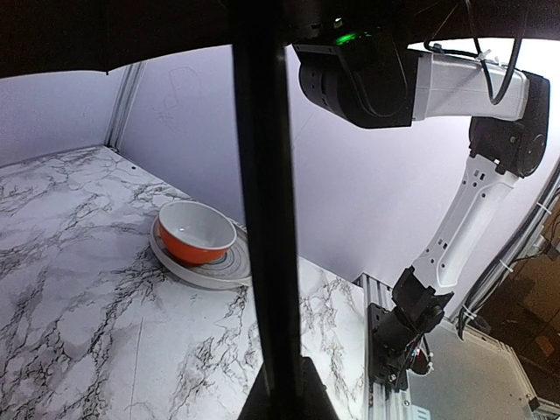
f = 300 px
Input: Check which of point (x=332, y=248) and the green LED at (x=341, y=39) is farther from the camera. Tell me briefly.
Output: Comparing the green LED at (x=341, y=39) and point (x=332, y=248), the more distant object is point (x=332, y=248).
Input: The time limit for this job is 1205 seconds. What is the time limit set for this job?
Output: The time limit is 1205 seconds.
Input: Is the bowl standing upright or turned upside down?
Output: The bowl is upright, with its open side facing up.
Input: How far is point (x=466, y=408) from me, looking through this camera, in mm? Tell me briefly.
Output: Point (x=466, y=408) has a depth from the camera of 370 mm.
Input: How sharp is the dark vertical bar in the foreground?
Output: Blurry and out of focus
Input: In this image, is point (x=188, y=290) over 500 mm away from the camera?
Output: No.
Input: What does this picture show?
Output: A white and black robot arm stands beside a marble-patterned surface holding an orange and white bowl on a round, light-coloured dish, with a dark vertical bar across the foreground.
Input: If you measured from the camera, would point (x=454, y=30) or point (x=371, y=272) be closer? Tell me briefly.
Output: Looking at point (x=454, y=30) and point (x=371, y=272), the camera sits closer to point (x=454, y=30).
